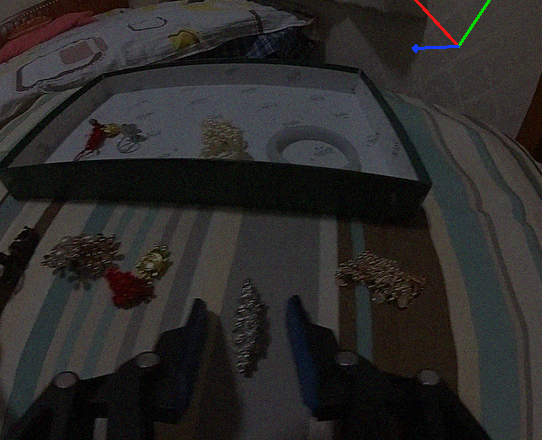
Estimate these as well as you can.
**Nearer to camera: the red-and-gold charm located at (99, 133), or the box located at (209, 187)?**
The box

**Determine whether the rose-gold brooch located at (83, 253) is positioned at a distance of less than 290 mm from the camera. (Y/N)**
Y

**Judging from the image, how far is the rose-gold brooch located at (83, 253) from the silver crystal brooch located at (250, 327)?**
100 mm

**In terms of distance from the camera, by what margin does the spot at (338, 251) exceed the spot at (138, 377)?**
90 mm

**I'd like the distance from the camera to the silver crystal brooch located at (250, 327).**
119 mm

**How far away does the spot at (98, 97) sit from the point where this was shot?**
286 mm

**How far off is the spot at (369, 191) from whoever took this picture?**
151 mm

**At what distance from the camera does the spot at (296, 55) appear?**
843 mm

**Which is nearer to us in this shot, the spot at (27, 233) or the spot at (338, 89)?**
The spot at (27, 233)

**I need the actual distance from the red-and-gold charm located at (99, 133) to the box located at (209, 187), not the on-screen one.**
152 mm

